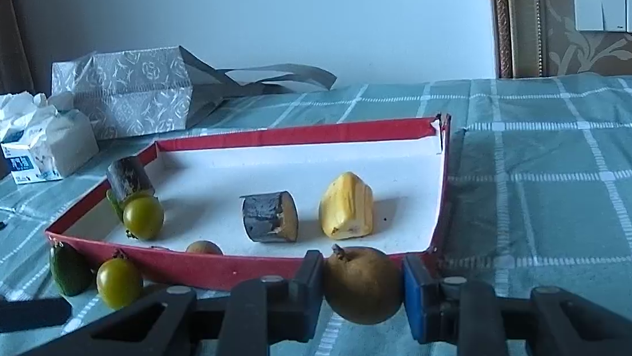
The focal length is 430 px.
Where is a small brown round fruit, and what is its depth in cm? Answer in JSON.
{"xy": [362, 284], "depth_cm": 12.0}
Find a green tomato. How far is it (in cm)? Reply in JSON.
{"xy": [143, 215], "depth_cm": 30.7}
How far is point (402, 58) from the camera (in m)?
0.757
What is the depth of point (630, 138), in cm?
35.6
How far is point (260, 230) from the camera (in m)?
0.282
